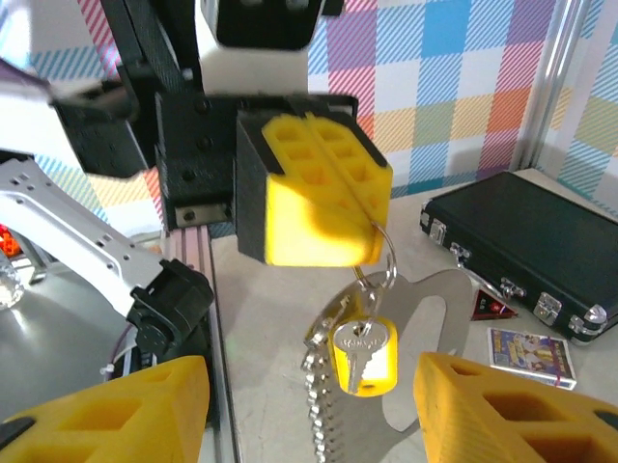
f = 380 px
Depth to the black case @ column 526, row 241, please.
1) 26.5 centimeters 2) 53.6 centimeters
2) 53.6 centimeters
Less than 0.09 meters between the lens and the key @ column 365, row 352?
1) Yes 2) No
2) No
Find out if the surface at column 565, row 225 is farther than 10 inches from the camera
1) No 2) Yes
2) Yes
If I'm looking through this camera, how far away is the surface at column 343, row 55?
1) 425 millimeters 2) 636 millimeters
2) 636 millimeters
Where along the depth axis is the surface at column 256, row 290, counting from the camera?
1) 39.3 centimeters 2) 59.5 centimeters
2) 59.5 centimeters
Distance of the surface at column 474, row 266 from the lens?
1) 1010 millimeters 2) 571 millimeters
2) 571 millimeters
